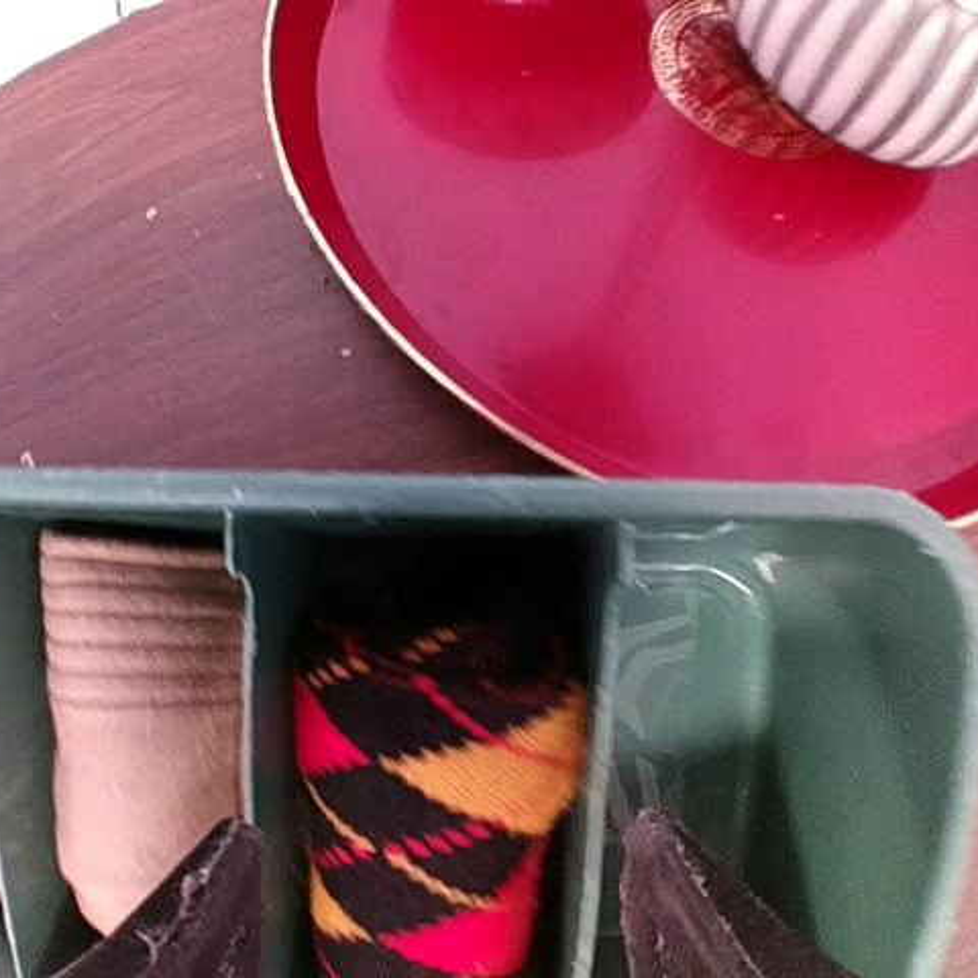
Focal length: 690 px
Question: Measure how far the green plastic divided tray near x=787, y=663 is from the gripper's fingertips. (Unit: inches) A rough figure will do. Reply in plain English.
Answer: Close to 4 inches.

Question: Along the gripper's forward direction, how far do the fingertips have left to the sock near x=141, y=616? (Unit: inches) A rough figure will do. Reply in plain English.
Answer: 2 inches.

Question: Need to align with the sock near x=141, y=616: what's my horizontal and vertical correction? (Unit: inches) A rough figure will do. Reply in plain English.
Answer: 2 inches left and 0 inches up.

